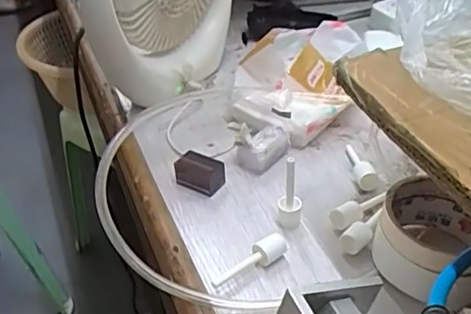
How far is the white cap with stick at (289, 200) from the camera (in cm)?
43.4
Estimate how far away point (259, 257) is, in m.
0.405
